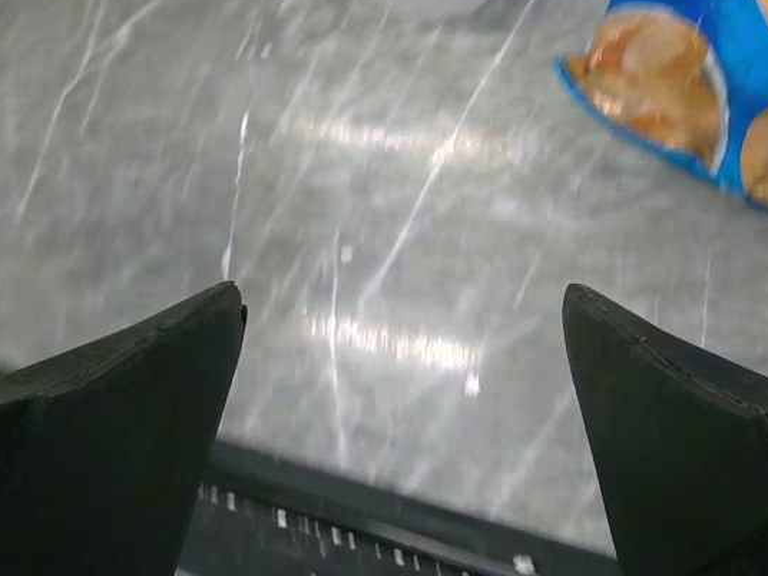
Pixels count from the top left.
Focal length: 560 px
**If this photo were placed immediately to the left of another photo, would the blue snack bag located at (727, 56) be closer to the join than to this photo's outer edge?**
yes

**Of the two upright gridlines in a rule-of-thirds overlay, which one, left or right, is more distant from the blue snack bag located at (727, 56)?**
left

